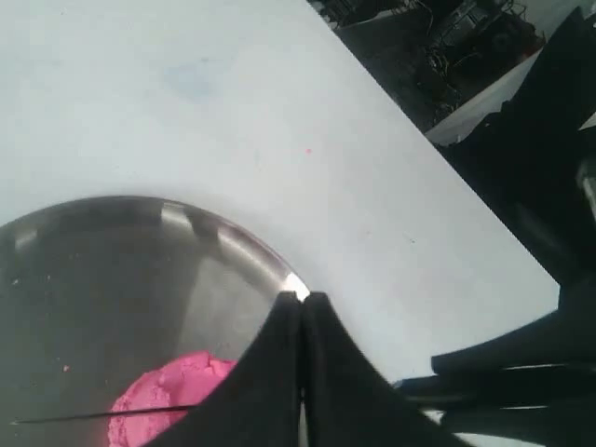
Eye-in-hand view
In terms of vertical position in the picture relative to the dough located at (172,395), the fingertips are further up.
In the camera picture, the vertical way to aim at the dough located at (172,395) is down.
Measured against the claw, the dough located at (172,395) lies left.
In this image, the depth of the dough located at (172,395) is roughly 8.7 inches.
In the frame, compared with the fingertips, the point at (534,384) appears lower.
